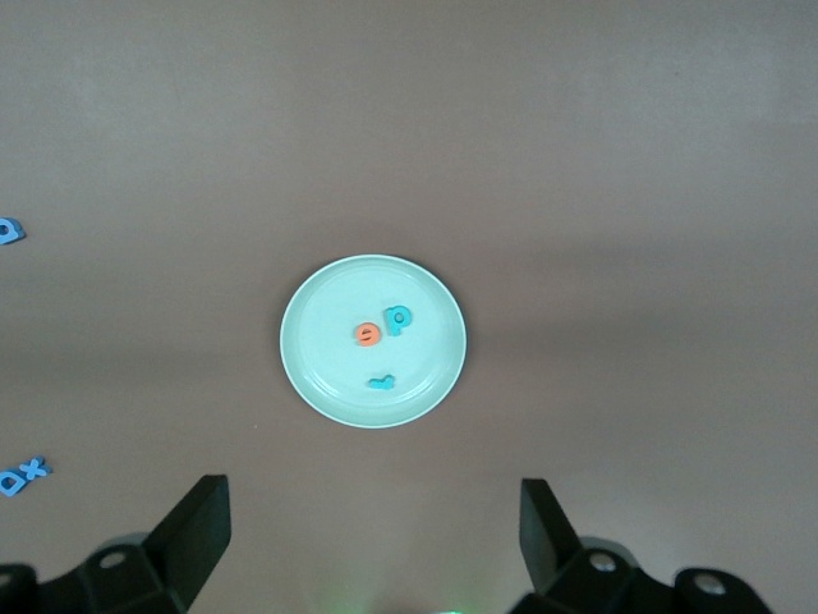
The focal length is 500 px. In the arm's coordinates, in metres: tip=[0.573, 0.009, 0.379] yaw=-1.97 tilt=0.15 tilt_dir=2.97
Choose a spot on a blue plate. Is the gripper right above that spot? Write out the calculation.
Blue plate: pixel (373, 329)
Where the gripper would land: (385, 272)
Offset right in the image: about -0.014 m
Offset up in the image: about -0.064 m
Image right, in the arm's axes = (cos(yaw), sin(yaw)) = (cos(-1.97), sin(-1.97)) = (-0.389, -0.921)
Image up, in the arm's axes = (-sin(yaw), cos(yaw)) = (0.921, -0.389)
Move = offset right * image right + offset up * image up = -0.014 * (-0.389, -0.921) + (-0.064) * (0.921, -0.389) = (-0.053, 0.038) m
Goal = tip + move = (0.573, 0.009) + (-0.053, 0.038) = (0.520, 0.047) m
Length of the move = sqrt((-0.053)^2 + 0.038^2) = 0.065 m
Lined up (within 0.02 m)? 0.065 >= 0.02, so no
